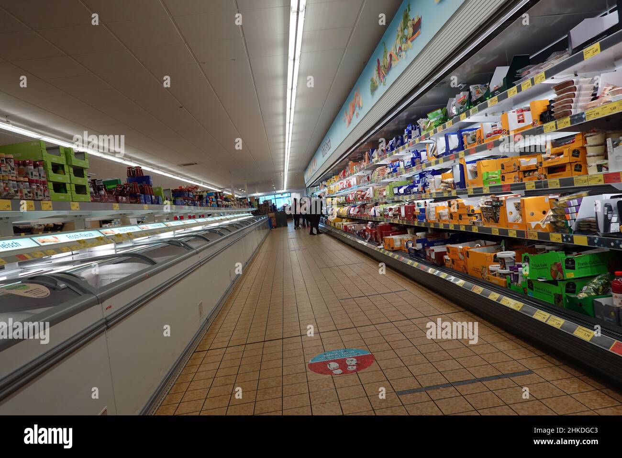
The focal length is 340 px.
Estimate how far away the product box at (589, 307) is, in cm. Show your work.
Edge pixels: (566, 297), (611, 296)
Actual span ≈ 27.1 cm
Span in the image = √((611 - 566)² + (297 - 296)²) = 45 px
Distance from the camera = focal length · actual span / span in the image = 340 · 27.1 / 45 = 204.8 cm
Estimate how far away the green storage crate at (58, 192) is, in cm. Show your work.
Edge pixels: (49, 191), (70, 191)
Actual span ≈ 16.2 cm
Span in the image = 70 - 49 = 21 px
Distance from the camera = focal length · actual span / span in the image = 340 · 16.2 / 21 = 262.3 cm
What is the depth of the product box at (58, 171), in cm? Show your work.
Edge pixels: (46, 172), (69, 173)
Actual span ≈ 17.4 cm
Span in the image = √((69 - 46)² + (173 - 172)²) = 23 px
Distance from the camera = focal length · actual span / span in the image = 340 · 17.4 / 23 = 257.2 cm
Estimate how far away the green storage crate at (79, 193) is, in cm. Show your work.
Edge pixels: (70, 192), (90, 192)
Actual span ≈ 15.7 cm
Span in the image = 90 - 70 = 20 px
Distance from the camera = focal length · actual span / span in the image = 340 · 15.7 / 20 = 266.9 cm
